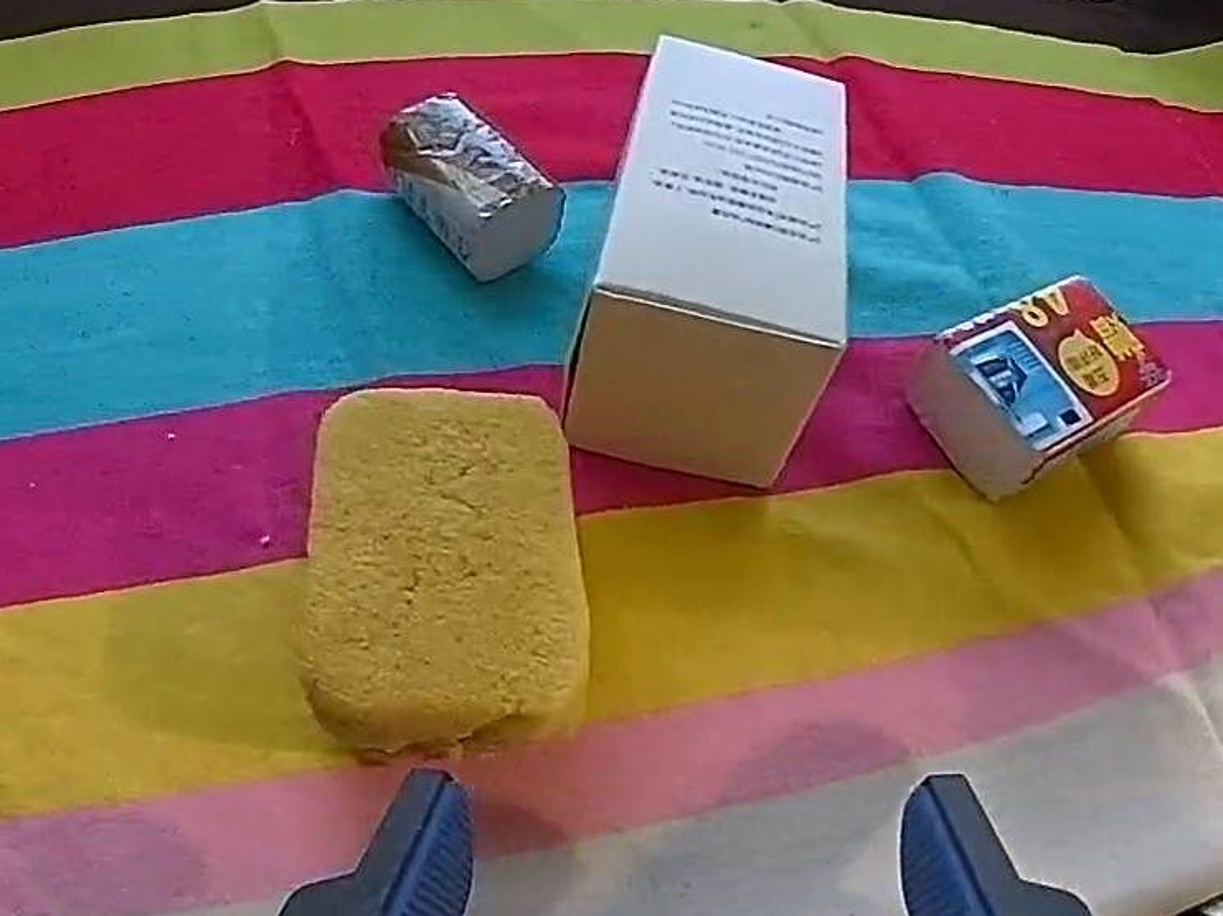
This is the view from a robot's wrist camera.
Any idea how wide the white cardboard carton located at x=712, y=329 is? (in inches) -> 1.9 in.
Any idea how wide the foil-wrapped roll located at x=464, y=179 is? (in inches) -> 1.1 in.
